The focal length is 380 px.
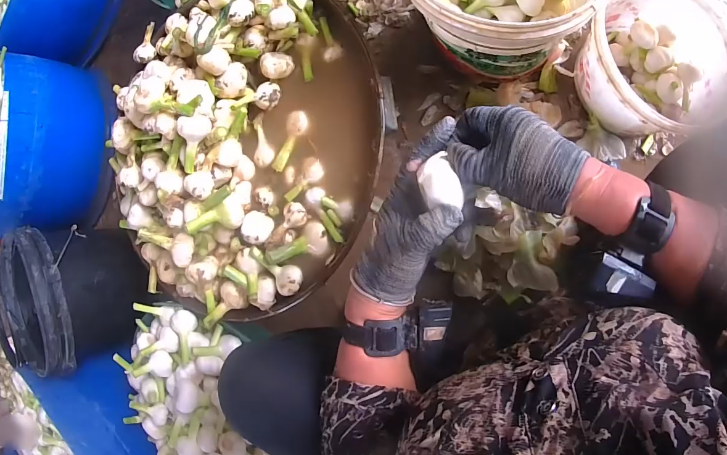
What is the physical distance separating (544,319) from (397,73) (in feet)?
1.82

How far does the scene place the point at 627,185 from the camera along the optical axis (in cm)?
22.7

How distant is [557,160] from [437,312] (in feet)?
0.58

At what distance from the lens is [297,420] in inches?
14.94

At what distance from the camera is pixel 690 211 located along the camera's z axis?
0.21 m

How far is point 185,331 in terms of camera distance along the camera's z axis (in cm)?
66.4

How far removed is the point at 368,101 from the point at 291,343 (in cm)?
35.8

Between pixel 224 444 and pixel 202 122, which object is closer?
pixel 202 122

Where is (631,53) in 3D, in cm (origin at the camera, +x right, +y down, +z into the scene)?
(48.0, -32.1, 51.2)

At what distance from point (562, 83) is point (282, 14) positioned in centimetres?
52.6

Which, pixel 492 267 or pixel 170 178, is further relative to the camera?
pixel 492 267

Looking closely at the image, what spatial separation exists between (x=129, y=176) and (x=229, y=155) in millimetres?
204

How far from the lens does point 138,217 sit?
0.63 m

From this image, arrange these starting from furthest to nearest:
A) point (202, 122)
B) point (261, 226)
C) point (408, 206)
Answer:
point (261, 226), point (202, 122), point (408, 206)

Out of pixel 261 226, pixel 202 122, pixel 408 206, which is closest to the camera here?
pixel 408 206

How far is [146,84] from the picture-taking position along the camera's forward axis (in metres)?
0.47

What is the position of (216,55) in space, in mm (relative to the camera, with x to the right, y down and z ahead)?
(-238, -257, 515)

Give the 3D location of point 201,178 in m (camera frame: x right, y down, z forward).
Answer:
(-0.255, -0.071, 0.552)

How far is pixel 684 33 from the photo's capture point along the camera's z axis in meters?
0.39

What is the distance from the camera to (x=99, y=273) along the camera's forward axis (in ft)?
2.54

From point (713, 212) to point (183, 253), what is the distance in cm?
70.3

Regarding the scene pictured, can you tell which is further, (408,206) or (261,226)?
(261,226)

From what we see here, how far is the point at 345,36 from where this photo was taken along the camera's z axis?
21.11 inches
